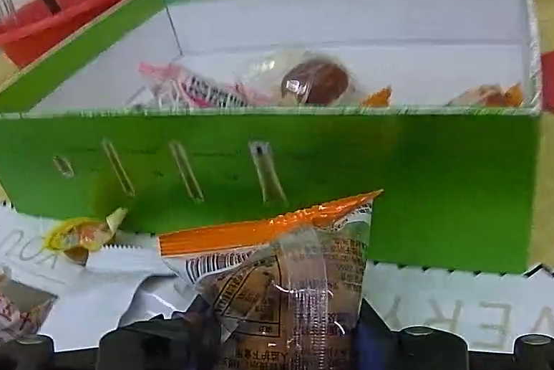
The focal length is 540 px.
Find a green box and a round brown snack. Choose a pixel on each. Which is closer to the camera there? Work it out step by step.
Green box: at (426, 24), depth ≈ 33.5 cm
Round brown snack: at (319, 82), depth ≈ 27.3 cm
Comparison: 27.3 < 33.5
Closer: round brown snack
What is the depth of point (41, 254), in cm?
25.3
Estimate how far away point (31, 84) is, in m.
0.293
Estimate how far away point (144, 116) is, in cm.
19.5
